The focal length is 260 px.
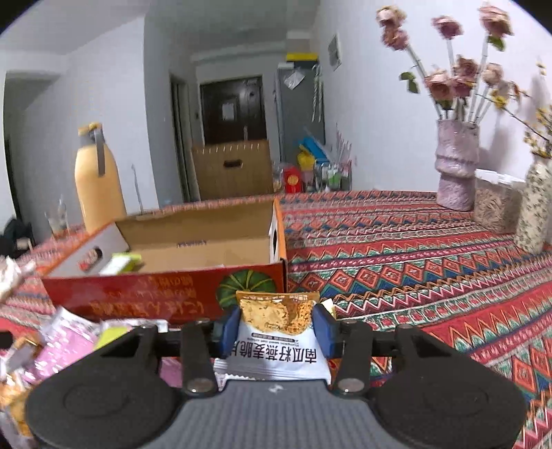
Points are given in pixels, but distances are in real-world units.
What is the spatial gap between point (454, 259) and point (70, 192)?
3866 mm

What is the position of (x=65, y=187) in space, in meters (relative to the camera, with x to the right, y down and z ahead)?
(-2.878, -0.838, 2.523)

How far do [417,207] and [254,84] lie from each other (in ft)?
15.372

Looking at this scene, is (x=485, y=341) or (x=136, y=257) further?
(x=136, y=257)

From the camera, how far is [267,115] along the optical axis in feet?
14.420

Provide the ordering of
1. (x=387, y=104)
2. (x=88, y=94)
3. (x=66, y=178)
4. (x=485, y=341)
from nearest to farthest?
(x=485, y=341)
(x=387, y=104)
(x=88, y=94)
(x=66, y=178)

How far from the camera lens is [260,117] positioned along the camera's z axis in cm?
440.8

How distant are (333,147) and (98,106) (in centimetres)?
282.2

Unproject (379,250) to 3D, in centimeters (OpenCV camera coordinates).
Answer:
(16.4, 0.2, 39.0)

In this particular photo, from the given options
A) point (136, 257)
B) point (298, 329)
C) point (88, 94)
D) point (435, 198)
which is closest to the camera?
point (298, 329)

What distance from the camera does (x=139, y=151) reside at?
2.472 m

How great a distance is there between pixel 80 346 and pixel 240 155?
1.180 metres

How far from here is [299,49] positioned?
9.667 feet

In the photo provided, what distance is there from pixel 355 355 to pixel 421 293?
0.256 metres

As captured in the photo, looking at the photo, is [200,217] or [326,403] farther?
[200,217]

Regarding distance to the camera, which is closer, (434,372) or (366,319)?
(434,372)

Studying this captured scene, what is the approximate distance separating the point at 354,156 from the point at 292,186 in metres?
0.558

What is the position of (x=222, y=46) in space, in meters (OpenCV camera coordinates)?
(-0.979, -3.621, 3.459)

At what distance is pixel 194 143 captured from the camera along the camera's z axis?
13.469ft

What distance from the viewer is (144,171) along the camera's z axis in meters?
2.574

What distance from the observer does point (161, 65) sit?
8.096ft

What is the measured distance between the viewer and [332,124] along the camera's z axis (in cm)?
246.9

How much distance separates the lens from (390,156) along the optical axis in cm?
124.9
